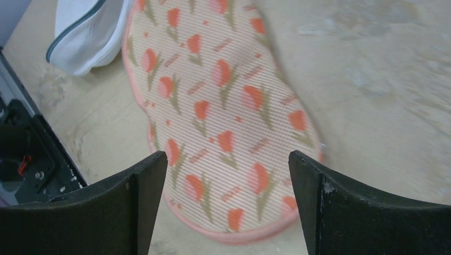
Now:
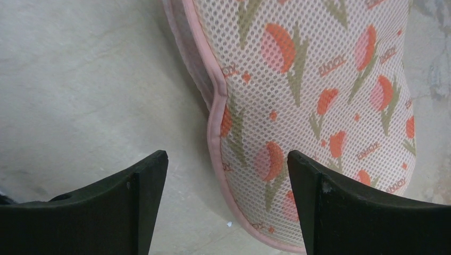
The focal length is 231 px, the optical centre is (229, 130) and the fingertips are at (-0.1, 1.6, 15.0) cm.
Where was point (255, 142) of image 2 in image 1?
[163, 141]
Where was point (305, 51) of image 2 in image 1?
[177, 84]
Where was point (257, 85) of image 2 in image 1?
[157, 107]
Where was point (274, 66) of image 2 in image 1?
[163, 95]
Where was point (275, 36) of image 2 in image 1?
[164, 82]
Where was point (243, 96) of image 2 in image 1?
[153, 115]
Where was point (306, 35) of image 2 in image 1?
[179, 76]
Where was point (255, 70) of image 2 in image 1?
[156, 100]
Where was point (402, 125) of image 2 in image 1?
[286, 120]
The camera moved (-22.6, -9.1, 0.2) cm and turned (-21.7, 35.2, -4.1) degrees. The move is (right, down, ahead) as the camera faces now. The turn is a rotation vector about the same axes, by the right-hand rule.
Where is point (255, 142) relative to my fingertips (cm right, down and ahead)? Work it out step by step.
Same point in image 1: (163, 141)
Lens distortion: small
Corrected for the turn = (163, 141) rotated by (21.7, -35.2, 4.1) degrees = (-74, 11)
Disparity in x = -74 − 255 = -329 px
Pixels from centre = -74 − 229 = -303 px
Depth = (focal length × move right − pixels from centre × move ahead) / disparity = (231 × (-22.6) − (-303) × 0.2) / (-329) = (-5220.6 − (-60.6)) / (-329) = -5160 / (-329) = 15.7 cm
Right of the camera = (x − centre x) × depth / focal length = (255 − 229) × 15.7 / 231 = 1.8 cm
Down from the camera = (y − centre y) × depth / focal length = (142 − 130) × 15.7 / 231 = 0.8 cm
From the fingertips = (right, down, depth) − fingertips = (1.8, 0.8, 15.7) − (-0.1, 1.6, 15.0) = (1.9, -0.8, 0.7) cm
Would closing now pinch that exact spot? maybe
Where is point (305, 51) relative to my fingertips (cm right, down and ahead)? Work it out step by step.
Same point in image 1: (177, 84)
Lens distortion: small
Corrected for the turn = (177, 84) rotated by (21.7, -35.2, 4.1) degrees = (-61, -95)
Disparity in x = -61 − 305 = -366 px
Pixels from centre = -61 − 229 = -290 px
Depth = (focal length × move right − pixels from centre × move ahead) / disparity = (231 × (-22.6) − (-290) × 0.2) / (-366) = (-5220.6 − (-58)) / (-366) = -5162.6 / (-366) = 14.1 cm
Right of the camera = (x − centre x) × depth / focal length = (305 − 229) × 14.1 / 231 = 4.6 cm
Down from the camera = (y − centre y) × depth / focal length = (51 − 130) × 14.1 / 231 = -4.8 cm
From the fingertips = (right, down, depth) − fingertips = (4.6, -4.8, 14.1) − (-0.1, 1.6, 15.0) = (4.7, -6.4, -0.9) cm
Would closing now pinch that exact spot? no
